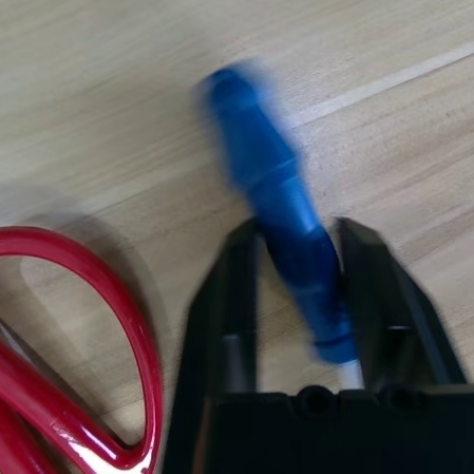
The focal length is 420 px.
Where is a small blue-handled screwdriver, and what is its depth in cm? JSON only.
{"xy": [270, 178], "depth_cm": 12.1}
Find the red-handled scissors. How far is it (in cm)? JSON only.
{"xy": [64, 368], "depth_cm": 14.6}
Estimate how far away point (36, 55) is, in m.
0.13
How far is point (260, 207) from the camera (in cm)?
12.1
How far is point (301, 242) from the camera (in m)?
0.12
